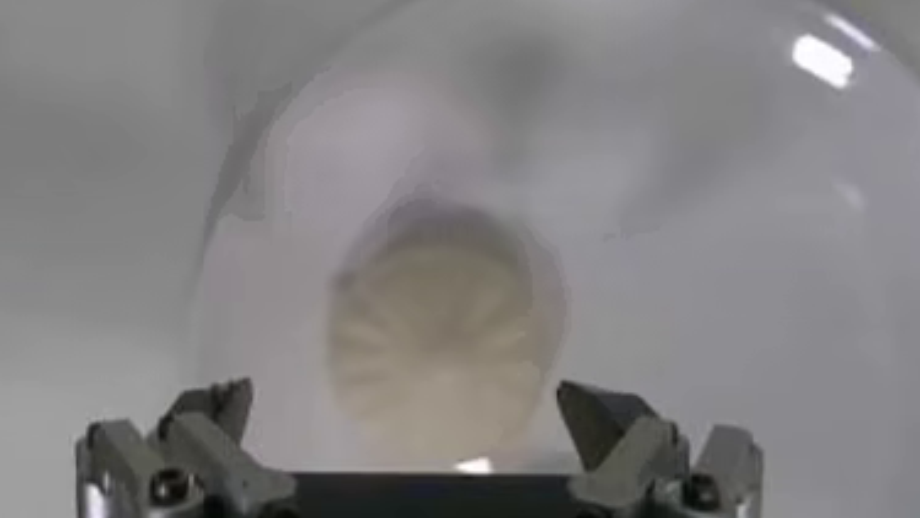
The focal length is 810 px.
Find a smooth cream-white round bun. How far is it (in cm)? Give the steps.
Pixel: (440, 337)
Edges: (400, 241), (475, 456)
Span in pixels = √((475 - 400)² + (456 - 241)²) = 228 px
True span ≈ 8.9 cm
Depth = focal length × true span / span in pixels = 810 × 8.9 / 228 = 31.6 cm
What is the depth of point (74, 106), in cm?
32.0
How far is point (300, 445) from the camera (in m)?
0.312
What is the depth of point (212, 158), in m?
0.320
